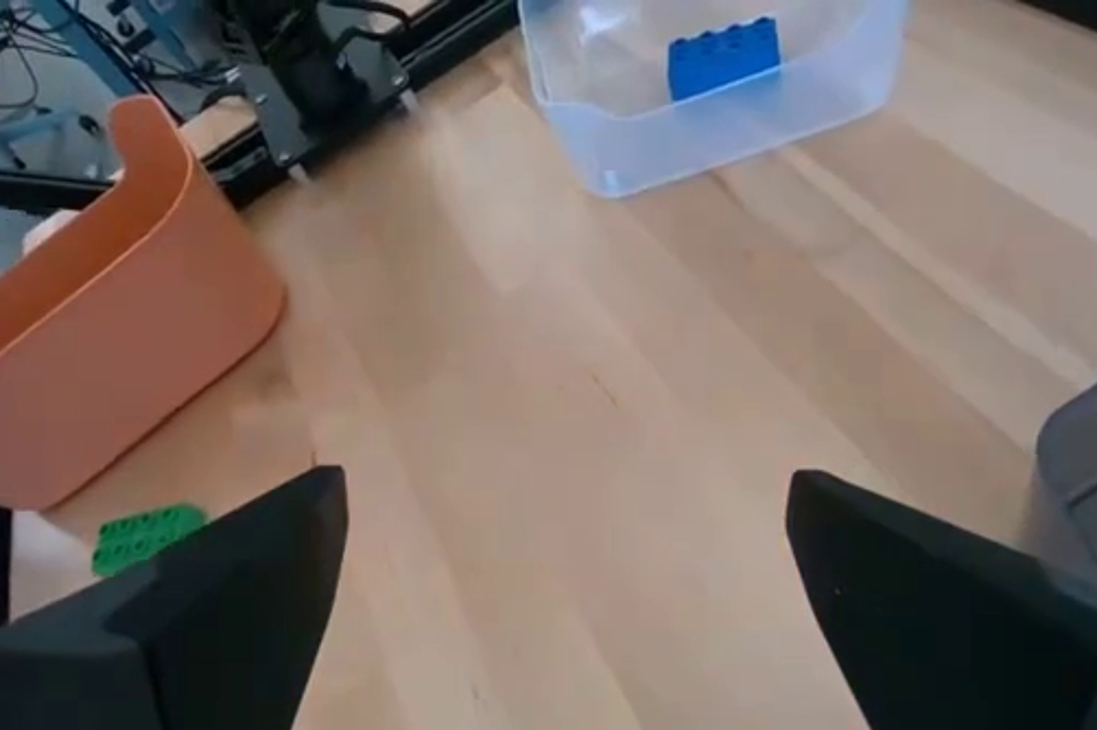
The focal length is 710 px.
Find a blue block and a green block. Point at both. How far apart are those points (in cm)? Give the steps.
Blue block: pixel (713, 57), depth ≈ 42.2 cm
Green block: pixel (136, 536), depth ≈ 40.8 cm
Offset across the image ≈ 44.2 cm
Depth offset = 42.2 − 40.8 = 1.4 cm
Straight-line distance = √(offset across the image² + depth offset²) = √(44.2² + 1.4²) = 44.2 cm
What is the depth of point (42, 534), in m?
0.469
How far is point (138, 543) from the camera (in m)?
0.405
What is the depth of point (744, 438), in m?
0.323
